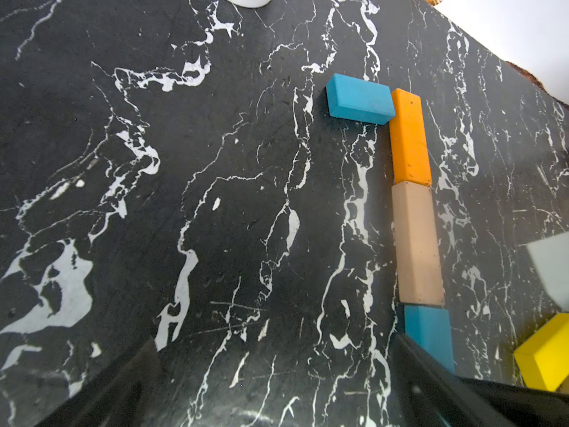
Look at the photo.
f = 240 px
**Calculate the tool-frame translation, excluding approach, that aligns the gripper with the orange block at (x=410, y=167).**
It's 11.6 cm to the right and 2.5 cm up in the gripper's frame.

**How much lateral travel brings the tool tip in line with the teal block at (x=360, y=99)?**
7.2 cm to the right, roughly.

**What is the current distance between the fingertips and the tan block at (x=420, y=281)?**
13.6 cm, roughly.

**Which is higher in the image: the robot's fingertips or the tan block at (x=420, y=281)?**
The tan block at (x=420, y=281) is higher in the image.

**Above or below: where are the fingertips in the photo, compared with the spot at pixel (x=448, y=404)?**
The fingertips appear above the spot at pixel (x=448, y=404) in the photo.

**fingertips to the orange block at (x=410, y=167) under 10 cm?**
No

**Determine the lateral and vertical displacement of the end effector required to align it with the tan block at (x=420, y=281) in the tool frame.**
To center the tan block at (x=420, y=281) on the tool axis, the gripper moves 10.7 cm to the right and 3.6 cm down.

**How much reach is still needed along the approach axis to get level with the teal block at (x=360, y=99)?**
16.0 cm from the fingertips.

